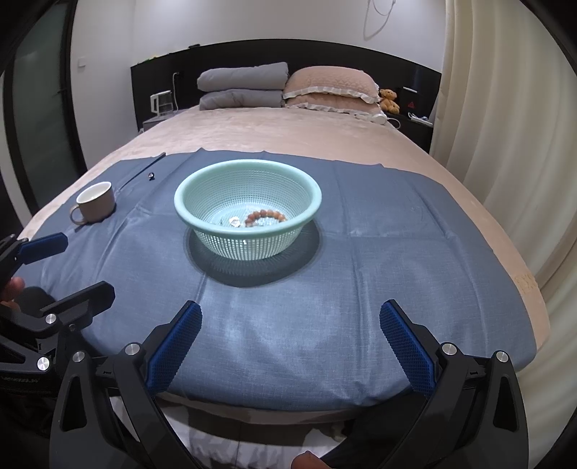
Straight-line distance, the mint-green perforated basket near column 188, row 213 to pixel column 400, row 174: 21.0 inches.
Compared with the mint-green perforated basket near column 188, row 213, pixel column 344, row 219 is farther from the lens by 5.4 inches.
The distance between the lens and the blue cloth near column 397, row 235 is 14.0 inches.
